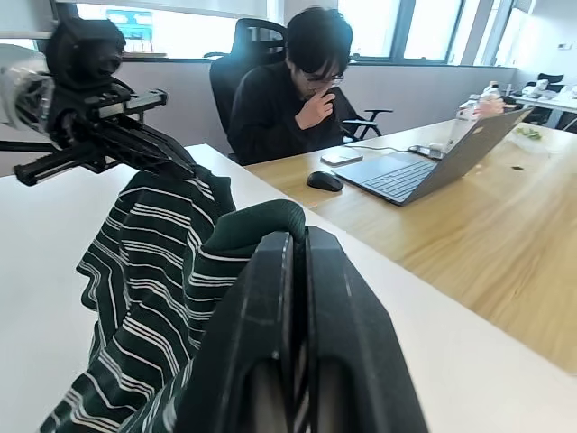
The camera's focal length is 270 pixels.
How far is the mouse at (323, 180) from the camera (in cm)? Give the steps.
Real span ≈ 9.6 cm
Opposite edges: (308, 177), (342, 185)
Apparent span = √((342 − 308)² + (185 − 177)²) = 35 px
Depth = focal length × real span ÷ apparent span = 270 × 9.6 ÷ 35 = 74.1 cm
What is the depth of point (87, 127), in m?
0.208
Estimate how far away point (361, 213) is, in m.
0.638
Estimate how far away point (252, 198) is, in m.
0.658
